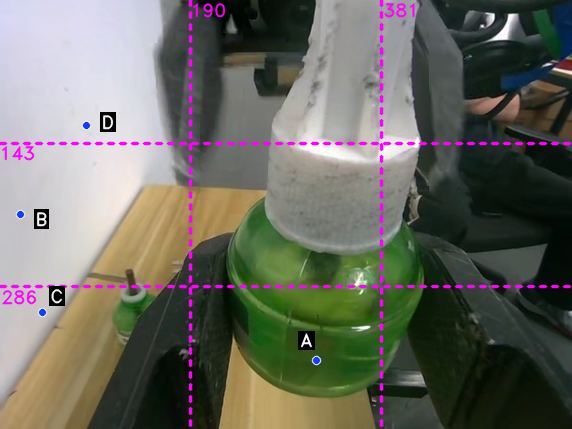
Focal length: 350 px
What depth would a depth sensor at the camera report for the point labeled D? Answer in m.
0.376 m.
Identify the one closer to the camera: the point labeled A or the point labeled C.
The point labeled A.
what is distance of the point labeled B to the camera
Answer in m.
0.287 m.
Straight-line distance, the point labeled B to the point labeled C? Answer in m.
0.096 m.
